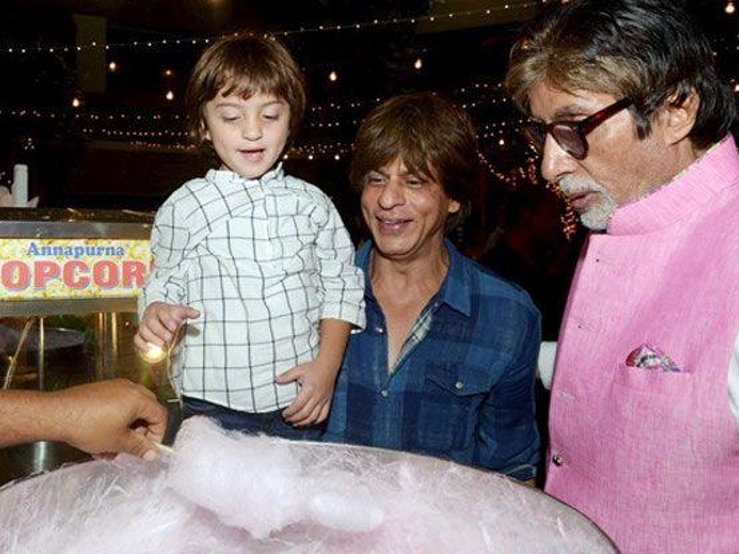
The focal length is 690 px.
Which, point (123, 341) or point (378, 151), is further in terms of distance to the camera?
point (123, 341)

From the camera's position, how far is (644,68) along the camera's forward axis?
138 centimetres

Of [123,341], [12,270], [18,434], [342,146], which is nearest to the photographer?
[18,434]

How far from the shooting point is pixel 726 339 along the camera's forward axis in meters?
1.10

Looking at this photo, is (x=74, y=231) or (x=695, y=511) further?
(x=74, y=231)

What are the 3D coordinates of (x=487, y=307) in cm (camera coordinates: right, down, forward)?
(38, 10, 221)

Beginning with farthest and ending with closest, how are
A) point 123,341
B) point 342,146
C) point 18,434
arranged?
1. point 342,146
2. point 123,341
3. point 18,434

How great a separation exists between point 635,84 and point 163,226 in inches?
55.4

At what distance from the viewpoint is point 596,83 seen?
4.63 ft

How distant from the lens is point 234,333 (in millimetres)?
2079

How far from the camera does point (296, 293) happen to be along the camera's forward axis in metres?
2.15

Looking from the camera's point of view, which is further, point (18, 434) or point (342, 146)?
point (342, 146)

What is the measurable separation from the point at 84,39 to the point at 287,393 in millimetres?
13045

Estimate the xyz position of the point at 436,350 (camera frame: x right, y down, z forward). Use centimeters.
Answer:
(21, 23, 217)

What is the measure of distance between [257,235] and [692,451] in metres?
1.40

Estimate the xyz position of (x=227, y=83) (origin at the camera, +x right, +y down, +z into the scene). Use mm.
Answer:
(-433, -592, 2095)

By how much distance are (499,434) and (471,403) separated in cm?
16

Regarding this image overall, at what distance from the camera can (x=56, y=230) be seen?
254 centimetres

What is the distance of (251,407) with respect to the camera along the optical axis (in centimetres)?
210

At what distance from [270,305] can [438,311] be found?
540 mm

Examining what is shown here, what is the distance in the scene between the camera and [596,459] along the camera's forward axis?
134 centimetres

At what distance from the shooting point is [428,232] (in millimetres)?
2257

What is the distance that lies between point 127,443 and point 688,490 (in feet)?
3.11
